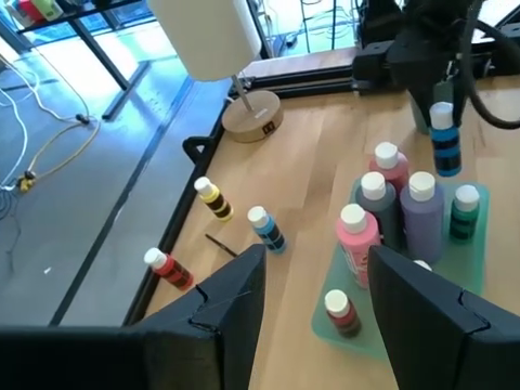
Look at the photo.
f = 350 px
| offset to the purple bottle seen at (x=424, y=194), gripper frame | right: 5.7 inches, then down: 2.9 inches, then forward: 10.6 inches |
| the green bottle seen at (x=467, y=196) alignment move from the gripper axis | right: 8.5 inches, then down: 3.5 inches |
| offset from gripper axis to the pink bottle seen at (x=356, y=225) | right: 2.8 inches, then down: 4.2 inches |
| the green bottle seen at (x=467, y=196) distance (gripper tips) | 15.3 inches |
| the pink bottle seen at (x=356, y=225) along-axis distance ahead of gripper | 10.3 inches |
